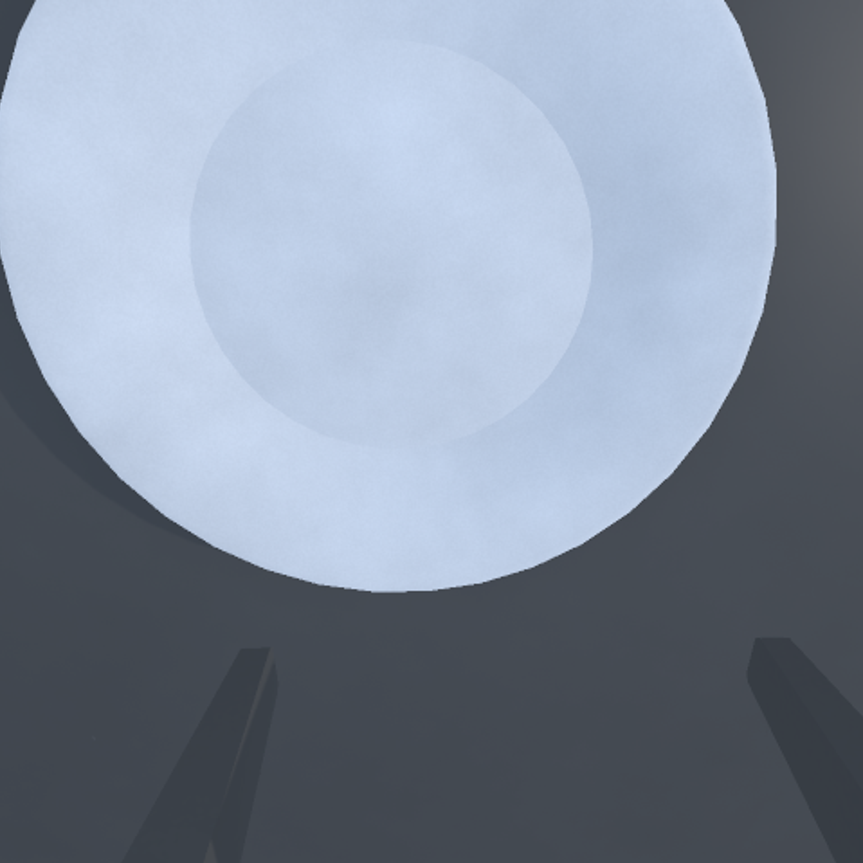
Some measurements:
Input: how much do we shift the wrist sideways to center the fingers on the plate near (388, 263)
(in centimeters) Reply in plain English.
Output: The sideways correction needed to align the end effector with the plate near (388, 263) is 2.3 cm left.
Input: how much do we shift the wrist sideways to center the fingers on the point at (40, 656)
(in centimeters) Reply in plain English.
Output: The sideways correction needed to align the end effector with the point at (40, 656) is 16.6 cm left.
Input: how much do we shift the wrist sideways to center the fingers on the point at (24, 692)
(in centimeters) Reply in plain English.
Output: The sideways correction needed to align the end effector with the point at (24, 692) is 17.8 cm left.
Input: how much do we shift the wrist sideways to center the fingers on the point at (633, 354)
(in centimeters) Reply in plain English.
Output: The sideways correction needed to align the end effector with the point at (633, 354) is 5.2 cm right.
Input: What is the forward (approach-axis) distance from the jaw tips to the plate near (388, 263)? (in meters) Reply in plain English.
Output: The remaining forward travel before the fingers are even with the plate near (388, 263) is 0.141 m.
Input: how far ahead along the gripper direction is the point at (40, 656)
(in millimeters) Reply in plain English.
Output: In the gripper's forward direction, the gap from the tips to the point at (40, 656) measures 142 mm.
